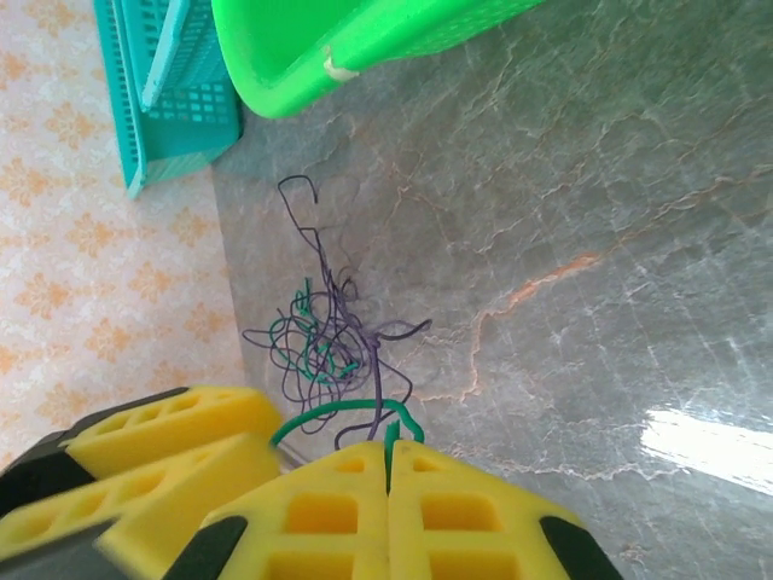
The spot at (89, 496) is 0.17 m above the countertop.
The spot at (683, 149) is 0.00 m above the countertop.
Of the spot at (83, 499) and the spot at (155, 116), the spot at (155, 116) is lower.
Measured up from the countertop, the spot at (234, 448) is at 0.14 m.
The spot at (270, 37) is 0.08 m above the countertop.
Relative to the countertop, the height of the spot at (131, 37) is 0.10 m.
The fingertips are 0.12 m off the countertop.
